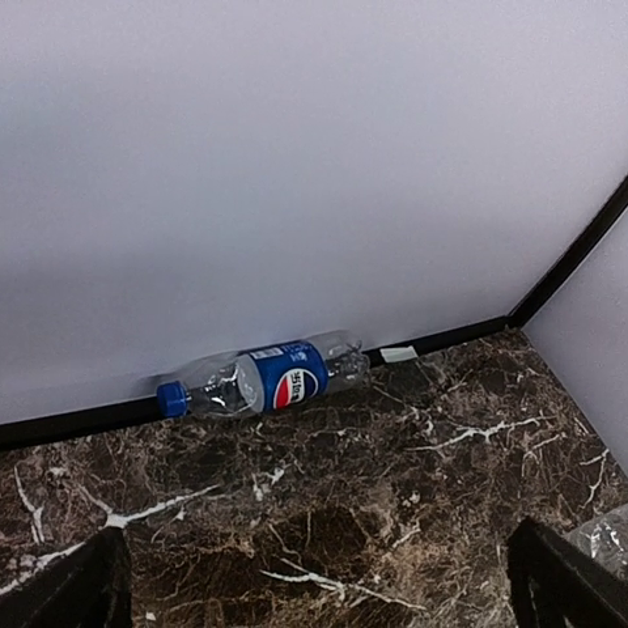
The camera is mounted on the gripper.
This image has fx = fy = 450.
Q1. Moving a pointer rightward across the image, is the white barcode reached after the blue cap located at x=172, y=395?
A1. Yes.

Q2. Which horizontal direction in the image must a gripper holding the blue cap located at x=172, y=395 go to deliver it to the white barcode, right or left?
A2. Right.

